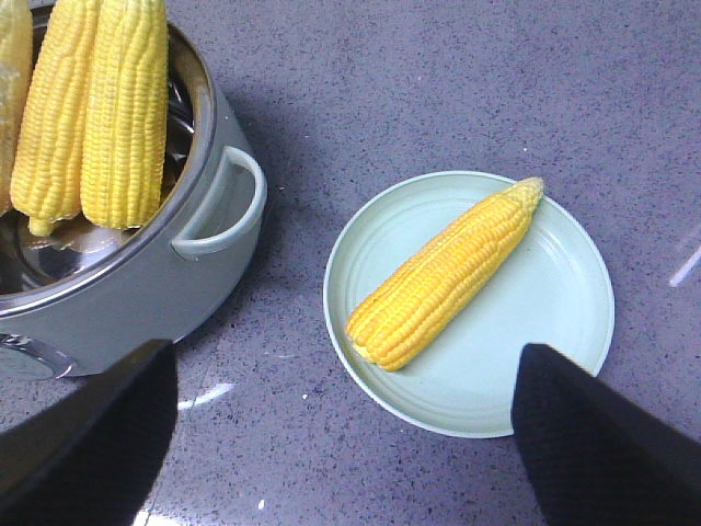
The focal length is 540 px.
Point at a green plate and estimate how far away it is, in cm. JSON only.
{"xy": [549, 296], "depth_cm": 38.8}
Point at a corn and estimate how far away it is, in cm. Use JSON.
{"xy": [400, 318], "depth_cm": 35.1}
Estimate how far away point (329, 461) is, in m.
0.362
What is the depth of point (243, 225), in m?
0.307
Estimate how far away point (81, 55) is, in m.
0.351
